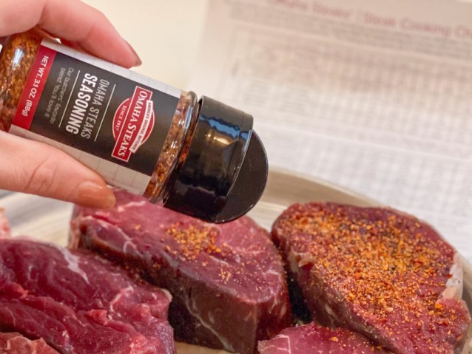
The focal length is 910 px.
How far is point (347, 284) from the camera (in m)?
0.411
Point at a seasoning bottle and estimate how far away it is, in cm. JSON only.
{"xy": [129, 128], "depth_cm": 34.5}
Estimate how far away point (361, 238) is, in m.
0.439
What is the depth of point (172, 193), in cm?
36.5
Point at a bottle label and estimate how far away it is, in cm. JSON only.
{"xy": [96, 114], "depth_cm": 34.3}
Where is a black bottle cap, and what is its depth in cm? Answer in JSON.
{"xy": [220, 166], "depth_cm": 35.5}
